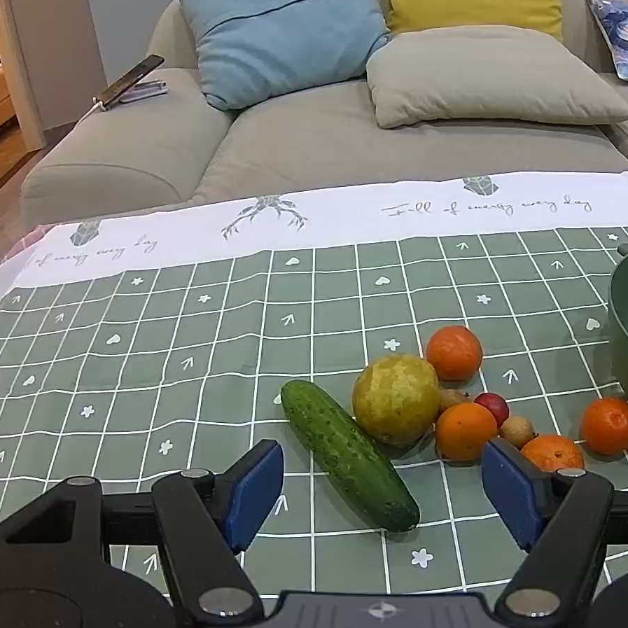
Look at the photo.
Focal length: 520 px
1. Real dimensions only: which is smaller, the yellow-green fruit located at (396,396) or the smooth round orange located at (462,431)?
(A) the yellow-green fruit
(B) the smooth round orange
B
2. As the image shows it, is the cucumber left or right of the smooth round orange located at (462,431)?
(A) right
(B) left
B
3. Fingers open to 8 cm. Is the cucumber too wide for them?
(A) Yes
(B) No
B
